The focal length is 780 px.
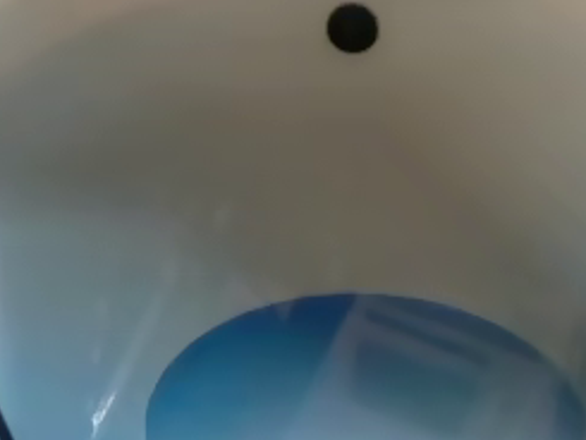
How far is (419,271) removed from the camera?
65 millimetres

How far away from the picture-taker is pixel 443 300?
0.066 metres

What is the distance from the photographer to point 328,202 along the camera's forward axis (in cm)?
6.2

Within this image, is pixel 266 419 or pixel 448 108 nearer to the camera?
pixel 448 108

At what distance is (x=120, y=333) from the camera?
73 mm

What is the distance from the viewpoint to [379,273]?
0.214 ft

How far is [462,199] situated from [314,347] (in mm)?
21

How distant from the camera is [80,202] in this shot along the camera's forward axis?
0.065 m

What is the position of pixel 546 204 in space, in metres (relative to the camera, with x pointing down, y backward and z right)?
(-0.001, -0.059, 0.020)

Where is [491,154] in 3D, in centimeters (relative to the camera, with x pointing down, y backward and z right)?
(-0.5, -5.8, 1.5)

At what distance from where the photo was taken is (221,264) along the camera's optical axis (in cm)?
6.7

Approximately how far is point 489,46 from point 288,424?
4.2 centimetres

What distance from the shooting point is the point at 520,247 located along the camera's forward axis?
6.2 cm

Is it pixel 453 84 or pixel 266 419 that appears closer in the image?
pixel 453 84

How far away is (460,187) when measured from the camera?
0.196 ft

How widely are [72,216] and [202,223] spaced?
0.034ft

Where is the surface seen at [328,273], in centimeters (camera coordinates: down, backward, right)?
(0.5, -6.6, 0.3)

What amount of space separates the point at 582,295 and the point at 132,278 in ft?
0.126

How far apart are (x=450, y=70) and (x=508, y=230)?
1.4cm
